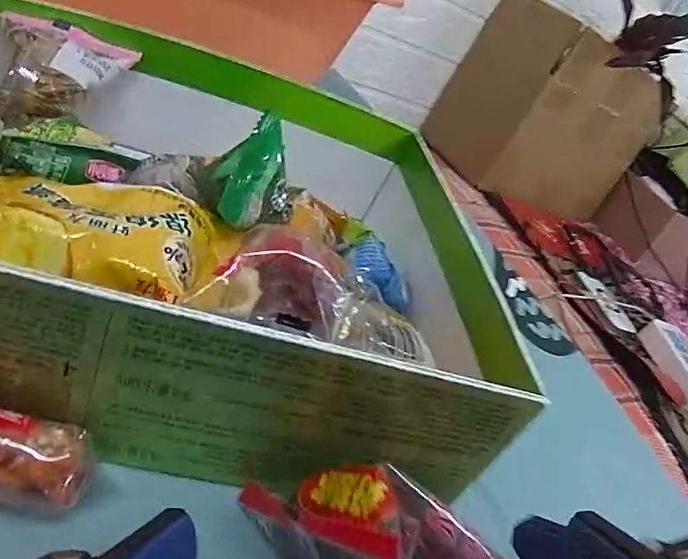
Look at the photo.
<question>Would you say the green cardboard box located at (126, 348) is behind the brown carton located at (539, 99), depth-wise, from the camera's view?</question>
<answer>No</answer>
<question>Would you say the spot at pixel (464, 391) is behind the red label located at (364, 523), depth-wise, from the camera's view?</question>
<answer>Yes</answer>
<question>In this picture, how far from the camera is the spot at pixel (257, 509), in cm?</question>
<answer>Approx. 18.6 centimetres</answer>
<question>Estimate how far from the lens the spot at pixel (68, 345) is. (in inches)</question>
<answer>Approx. 6.0 inches</answer>
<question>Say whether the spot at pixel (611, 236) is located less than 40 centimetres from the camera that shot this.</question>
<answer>No</answer>
